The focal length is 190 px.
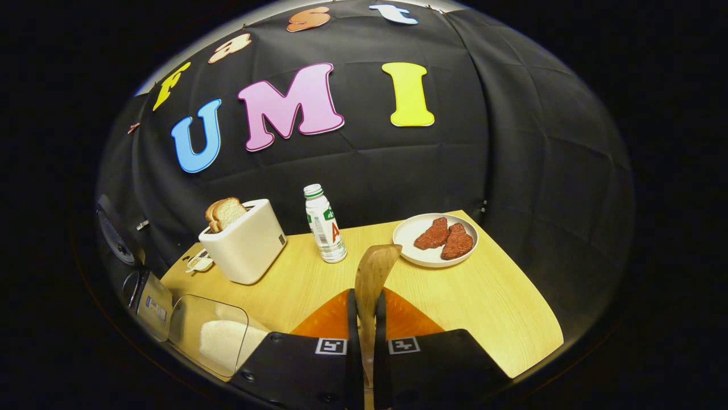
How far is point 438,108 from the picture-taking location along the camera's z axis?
523 millimetres

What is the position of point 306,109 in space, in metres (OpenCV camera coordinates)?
(-0.191, -0.370, 0.493)

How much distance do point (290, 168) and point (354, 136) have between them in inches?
9.69

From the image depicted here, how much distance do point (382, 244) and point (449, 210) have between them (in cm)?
39.0

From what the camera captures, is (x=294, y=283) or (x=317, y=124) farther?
(x=317, y=124)

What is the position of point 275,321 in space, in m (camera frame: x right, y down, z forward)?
(-0.168, 0.239, 0.250)

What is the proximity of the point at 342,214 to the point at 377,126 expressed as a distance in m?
0.369

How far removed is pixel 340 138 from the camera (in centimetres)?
54.6

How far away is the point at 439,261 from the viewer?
0.310m

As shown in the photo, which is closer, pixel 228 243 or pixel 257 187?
pixel 228 243

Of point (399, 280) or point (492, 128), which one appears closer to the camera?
point (399, 280)

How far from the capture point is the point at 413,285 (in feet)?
0.981

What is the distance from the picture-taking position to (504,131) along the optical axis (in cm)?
49.7

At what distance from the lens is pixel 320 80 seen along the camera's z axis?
1.484 feet

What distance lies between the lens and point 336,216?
65.3cm

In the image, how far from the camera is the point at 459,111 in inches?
20.78

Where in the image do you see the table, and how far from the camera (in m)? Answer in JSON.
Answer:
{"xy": [483, 302], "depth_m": 0.215}

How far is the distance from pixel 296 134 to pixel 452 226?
0.560 m
